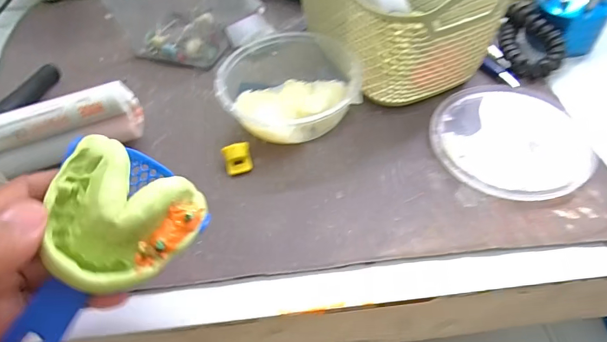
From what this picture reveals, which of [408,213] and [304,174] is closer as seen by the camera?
[408,213]

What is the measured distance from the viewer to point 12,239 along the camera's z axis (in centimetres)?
15.0

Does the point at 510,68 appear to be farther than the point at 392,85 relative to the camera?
Yes

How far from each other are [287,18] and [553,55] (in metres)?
0.24

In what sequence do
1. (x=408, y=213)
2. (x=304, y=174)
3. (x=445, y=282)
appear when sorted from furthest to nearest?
(x=304, y=174)
(x=408, y=213)
(x=445, y=282)

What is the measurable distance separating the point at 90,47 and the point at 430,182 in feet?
1.14

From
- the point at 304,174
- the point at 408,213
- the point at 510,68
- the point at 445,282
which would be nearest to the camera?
the point at 445,282

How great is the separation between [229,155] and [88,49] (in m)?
0.23

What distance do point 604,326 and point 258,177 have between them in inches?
40.41

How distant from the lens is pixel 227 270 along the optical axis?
0.764ft

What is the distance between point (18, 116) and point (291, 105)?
0.600 feet

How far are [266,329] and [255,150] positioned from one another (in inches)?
4.85

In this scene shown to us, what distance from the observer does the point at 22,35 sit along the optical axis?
0.40 m

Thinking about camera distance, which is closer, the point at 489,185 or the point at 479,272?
the point at 479,272

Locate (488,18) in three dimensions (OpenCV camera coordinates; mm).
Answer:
(123, -101, 262)

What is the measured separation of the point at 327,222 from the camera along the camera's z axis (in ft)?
0.81

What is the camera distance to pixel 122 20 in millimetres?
351

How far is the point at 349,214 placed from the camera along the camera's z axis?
0.825 feet

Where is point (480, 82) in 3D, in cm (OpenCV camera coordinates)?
(14.4, -7.2, 32.1)

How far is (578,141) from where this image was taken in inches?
10.73

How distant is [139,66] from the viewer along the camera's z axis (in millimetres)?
365

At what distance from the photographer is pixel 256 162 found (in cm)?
28.2

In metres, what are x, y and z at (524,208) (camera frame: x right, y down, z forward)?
(0.139, 0.024, 0.248)
